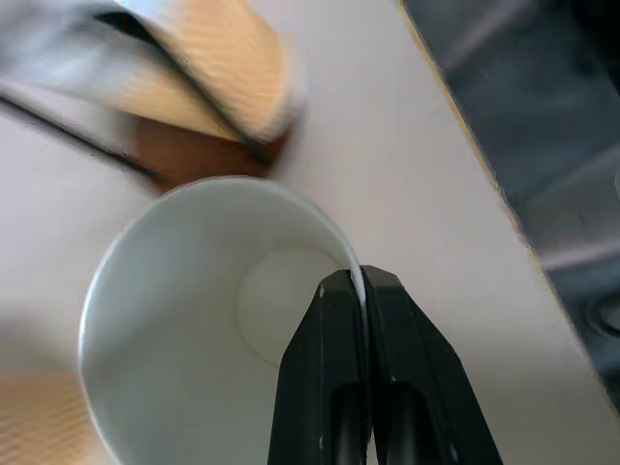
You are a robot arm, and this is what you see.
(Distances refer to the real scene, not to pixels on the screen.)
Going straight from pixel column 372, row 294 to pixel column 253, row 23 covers 14 centimetres.
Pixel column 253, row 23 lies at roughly 16 centimetres from the camera.
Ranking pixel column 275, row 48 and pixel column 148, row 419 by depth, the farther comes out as pixel column 275, row 48.
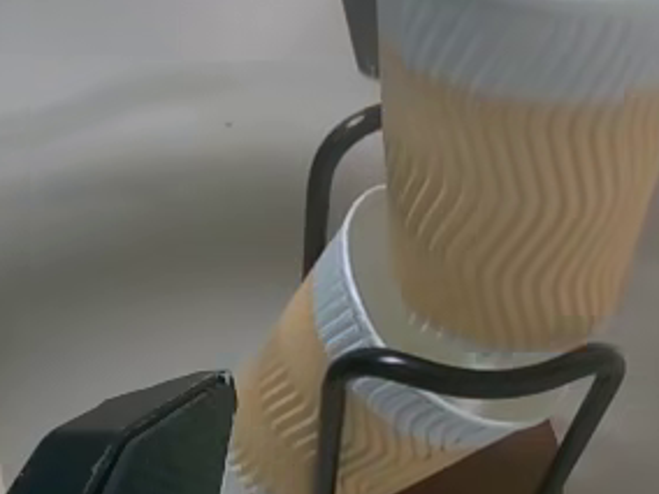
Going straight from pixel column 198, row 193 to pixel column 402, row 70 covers 21 centimetres.
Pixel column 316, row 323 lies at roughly 23 centimetres from the camera.
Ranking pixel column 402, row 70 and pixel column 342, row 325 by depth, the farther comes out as pixel column 342, row 325.
